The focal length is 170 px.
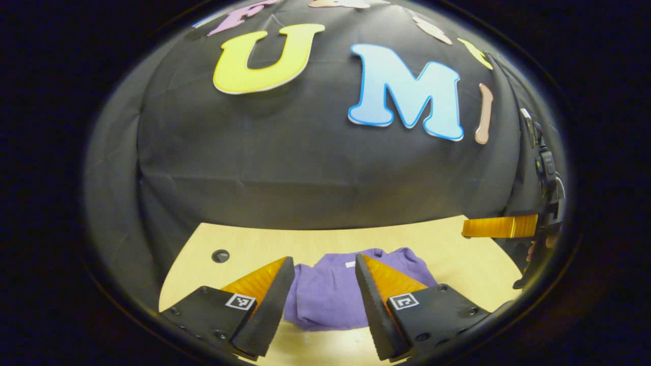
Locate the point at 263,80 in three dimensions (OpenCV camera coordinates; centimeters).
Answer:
(-17.3, -33.9, 33.8)

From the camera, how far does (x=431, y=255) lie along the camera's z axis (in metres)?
0.389

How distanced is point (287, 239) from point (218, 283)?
261mm

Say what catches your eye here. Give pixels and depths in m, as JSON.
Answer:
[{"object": "purple garment", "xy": [333, 295], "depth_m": 0.275}, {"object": "counter", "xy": [447, 249], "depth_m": 0.405}]

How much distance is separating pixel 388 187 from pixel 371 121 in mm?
234

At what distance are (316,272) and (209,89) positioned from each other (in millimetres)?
684

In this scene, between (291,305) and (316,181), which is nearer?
(291,305)

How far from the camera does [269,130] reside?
391 mm

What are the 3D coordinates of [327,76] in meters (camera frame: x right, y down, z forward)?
(0.006, -0.333, 0.338)

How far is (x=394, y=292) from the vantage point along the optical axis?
0.075 meters

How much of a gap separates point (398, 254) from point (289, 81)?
24.14 inches

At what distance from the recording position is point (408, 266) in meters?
0.345

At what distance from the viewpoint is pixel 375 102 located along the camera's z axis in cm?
36.1

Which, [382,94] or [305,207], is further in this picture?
[305,207]

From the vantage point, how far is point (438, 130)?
1.289 ft

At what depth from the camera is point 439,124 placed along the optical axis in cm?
38.3

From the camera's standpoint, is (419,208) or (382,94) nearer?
(382,94)

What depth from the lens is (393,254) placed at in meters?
0.387
